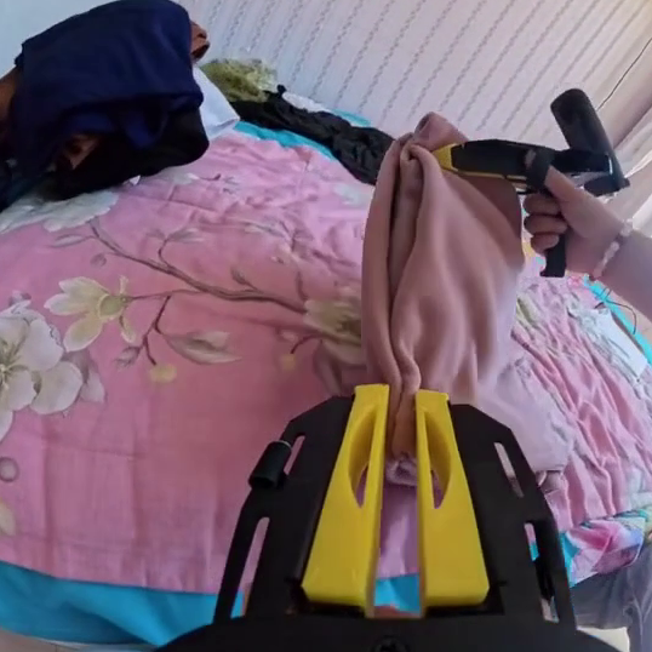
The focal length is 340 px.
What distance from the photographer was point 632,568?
0.263 meters

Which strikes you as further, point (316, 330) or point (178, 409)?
point (316, 330)

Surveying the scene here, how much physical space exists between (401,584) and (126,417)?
7.74 inches

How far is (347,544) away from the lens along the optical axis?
6.3 cm

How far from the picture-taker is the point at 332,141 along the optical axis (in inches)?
31.29

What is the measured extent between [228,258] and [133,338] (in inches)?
4.93

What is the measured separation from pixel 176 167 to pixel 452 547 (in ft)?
1.699

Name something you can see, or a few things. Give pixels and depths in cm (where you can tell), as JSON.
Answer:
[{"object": "floral quilt", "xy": [121, 373], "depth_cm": 19.7}, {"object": "pink long sleeve", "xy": [436, 276]}]

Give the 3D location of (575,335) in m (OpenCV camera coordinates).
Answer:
(0.489, 0.001, 0.557)

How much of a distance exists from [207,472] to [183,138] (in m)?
0.362

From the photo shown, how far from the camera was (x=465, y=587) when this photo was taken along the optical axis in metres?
0.049

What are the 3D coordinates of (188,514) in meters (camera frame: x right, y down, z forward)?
(-0.078, 0.095, 0.158)

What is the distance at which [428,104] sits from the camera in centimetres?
150.6

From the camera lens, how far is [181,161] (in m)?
0.386

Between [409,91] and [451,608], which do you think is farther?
[409,91]

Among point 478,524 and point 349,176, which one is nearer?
point 478,524

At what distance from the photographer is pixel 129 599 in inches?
4.86

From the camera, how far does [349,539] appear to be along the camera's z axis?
0.209 feet
